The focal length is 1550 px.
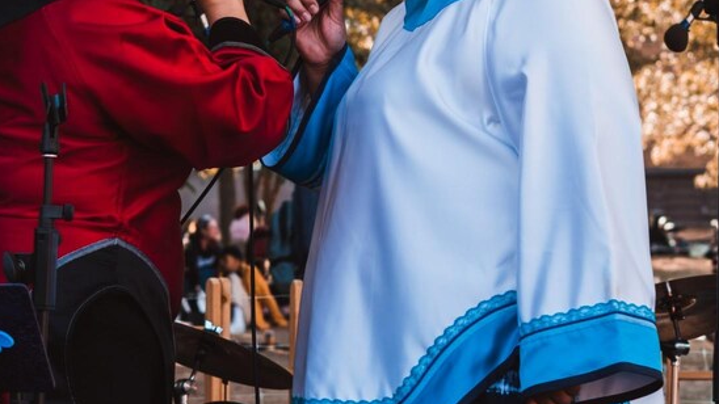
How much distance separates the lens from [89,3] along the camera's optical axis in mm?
2643

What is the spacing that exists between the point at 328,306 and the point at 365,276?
9cm

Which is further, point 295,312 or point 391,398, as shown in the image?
point 295,312

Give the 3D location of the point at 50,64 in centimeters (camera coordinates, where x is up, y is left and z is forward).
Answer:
(23, 52, 261)

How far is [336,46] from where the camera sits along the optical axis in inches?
122

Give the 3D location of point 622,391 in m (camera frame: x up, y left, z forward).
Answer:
(-0.30, -0.42, 2.53)

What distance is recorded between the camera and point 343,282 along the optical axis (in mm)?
2722

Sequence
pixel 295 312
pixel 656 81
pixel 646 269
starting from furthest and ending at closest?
pixel 656 81 > pixel 295 312 > pixel 646 269

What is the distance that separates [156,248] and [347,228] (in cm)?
34

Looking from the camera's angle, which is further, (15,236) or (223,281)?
(223,281)

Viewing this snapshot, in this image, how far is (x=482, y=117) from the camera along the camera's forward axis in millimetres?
2641

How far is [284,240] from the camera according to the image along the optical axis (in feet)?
53.7

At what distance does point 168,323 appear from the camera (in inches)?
109

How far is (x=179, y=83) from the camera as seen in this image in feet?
8.55

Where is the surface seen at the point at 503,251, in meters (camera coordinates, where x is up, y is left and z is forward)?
(-0.08, -0.24, 2.60)

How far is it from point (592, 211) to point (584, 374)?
0.26 metres

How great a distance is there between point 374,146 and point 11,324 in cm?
75

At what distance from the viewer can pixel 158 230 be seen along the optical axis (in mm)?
2739

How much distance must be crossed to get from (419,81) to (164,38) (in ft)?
1.46

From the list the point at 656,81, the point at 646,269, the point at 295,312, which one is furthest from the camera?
the point at 656,81

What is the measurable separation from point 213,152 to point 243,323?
11.4 m

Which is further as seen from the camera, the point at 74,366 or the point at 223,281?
the point at 223,281

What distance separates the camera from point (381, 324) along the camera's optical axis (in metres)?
2.66
